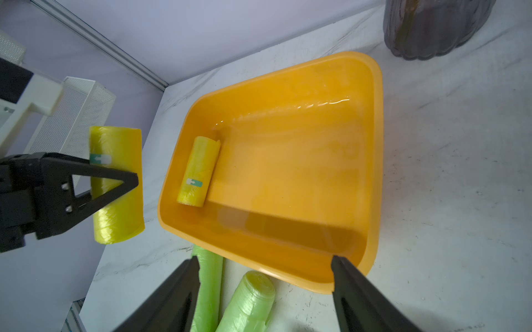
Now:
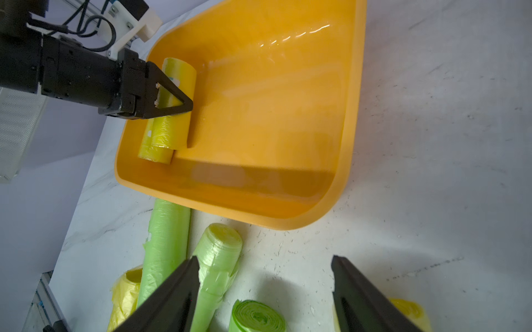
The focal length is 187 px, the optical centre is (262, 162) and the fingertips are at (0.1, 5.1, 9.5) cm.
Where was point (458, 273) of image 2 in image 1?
out of view
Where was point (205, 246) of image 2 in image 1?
[244, 295]
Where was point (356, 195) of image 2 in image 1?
[381, 255]
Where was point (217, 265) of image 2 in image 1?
[255, 314]
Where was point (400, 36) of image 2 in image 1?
[410, 113]
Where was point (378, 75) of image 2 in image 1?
[393, 146]
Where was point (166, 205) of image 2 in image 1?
[203, 250]
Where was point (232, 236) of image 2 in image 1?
[267, 285]
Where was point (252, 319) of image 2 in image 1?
out of view
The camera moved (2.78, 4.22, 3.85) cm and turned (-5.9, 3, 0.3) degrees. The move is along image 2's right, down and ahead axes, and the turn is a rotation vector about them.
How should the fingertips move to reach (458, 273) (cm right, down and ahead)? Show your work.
In image 1: out of view, so can't triangulate
Depth ≈ 13.6 cm
Right of the camera ≈ 14.3 cm
Down from the camera ≈ 7.6 cm
From the fingertips = (right, down, depth) - fingertips = (14.3, 7.6, 13.6) - (0.1, 5.1, 9.5) = (14.2, 2.5, 4.1) cm
Between the fingers? no
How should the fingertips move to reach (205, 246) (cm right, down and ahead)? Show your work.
In image 1: (244, 295)
Lens distortion: small
With the camera's turn undone = (244, 295) rotated by (5.9, -3, -0.3) degrees = (236, 269)
Shift in x = 236 - 205 = 31 px
Pixels from centre = 236 - 262 = -26 px
Depth = (focal length * move right - pixels from centre * move ahead) / shift = (187 * 2.78 - (-26) * 3.85) / 31 = (519.86 - (-100.1)) / 31 = 619.96 / 31 = 20.0 cm
Right of the camera ≈ -6.1 cm
Down from the camera ≈ 8.4 cm
From the fingertips = (right, down, depth) - fingertips = (-6.1, 8.4, 20.0) - (0.1, 5.1, 9.5) = (-6.2, 3.3, 10.5) cm
Between the fingers? no
